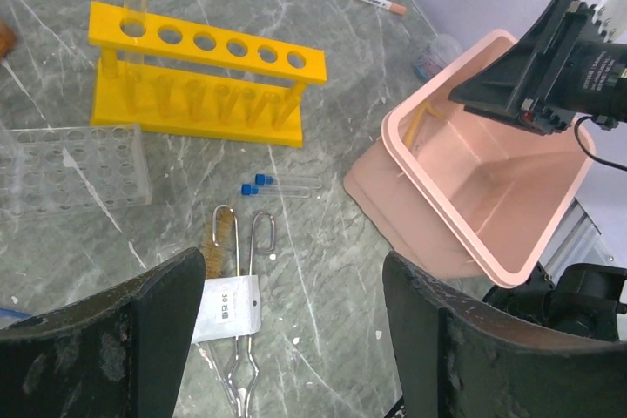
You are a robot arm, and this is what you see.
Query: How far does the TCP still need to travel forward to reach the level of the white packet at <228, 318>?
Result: 0.070 m along the approach axis.
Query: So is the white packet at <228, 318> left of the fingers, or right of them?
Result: Going by the photo, left.
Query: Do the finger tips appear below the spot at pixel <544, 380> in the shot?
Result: No.
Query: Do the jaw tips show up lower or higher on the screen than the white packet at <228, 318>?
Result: The jaw tips are higher in the photo.
